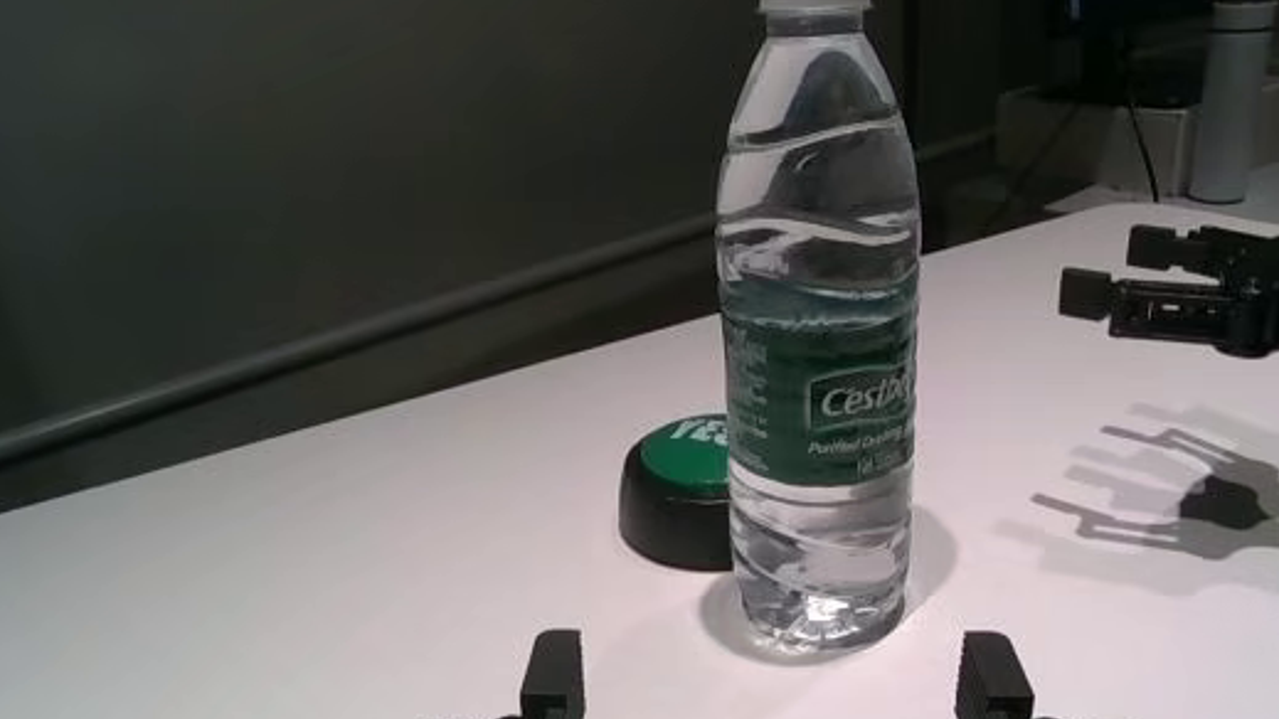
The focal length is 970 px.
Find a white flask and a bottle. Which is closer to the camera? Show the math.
White flask: pixel (1228, 104), depth ~ 108.3 cm
Bottle: pixel (821, 353), depth ~ 29.1 cm
Compare the depths: 29.1 < 108.3
Answer: bottle
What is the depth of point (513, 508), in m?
0.45
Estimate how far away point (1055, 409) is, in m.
0.52
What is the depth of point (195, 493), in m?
0.47
